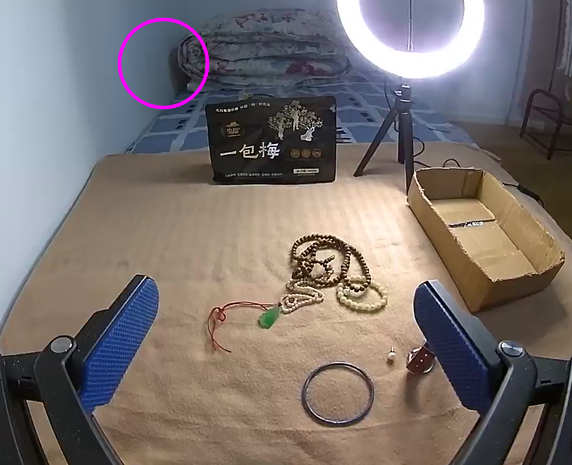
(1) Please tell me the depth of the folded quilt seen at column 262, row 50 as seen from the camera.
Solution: Approximately 106.3 cm.
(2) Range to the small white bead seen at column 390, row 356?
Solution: Approximately 30.9 cm.
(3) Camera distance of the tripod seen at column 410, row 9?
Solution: Approximately 38.1 cm.
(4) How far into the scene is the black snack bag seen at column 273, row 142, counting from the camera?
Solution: Approximately 55.1 cm.
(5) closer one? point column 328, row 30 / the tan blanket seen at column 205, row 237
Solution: The tan blanket seen at column 205, row 237.
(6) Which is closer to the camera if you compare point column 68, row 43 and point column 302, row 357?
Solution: Point column 302, row 357.
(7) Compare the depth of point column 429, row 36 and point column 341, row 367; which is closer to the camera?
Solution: Point column 341, row 367.
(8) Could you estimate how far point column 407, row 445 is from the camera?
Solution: Approximately 23.1 cm.
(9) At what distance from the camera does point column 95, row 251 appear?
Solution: Approximately 42.7 cm.
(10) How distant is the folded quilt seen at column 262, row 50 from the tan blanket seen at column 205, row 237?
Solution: Approximately 93.5 cm.
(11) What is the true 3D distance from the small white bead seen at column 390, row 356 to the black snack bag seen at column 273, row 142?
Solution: Approximately 41.1 cm.
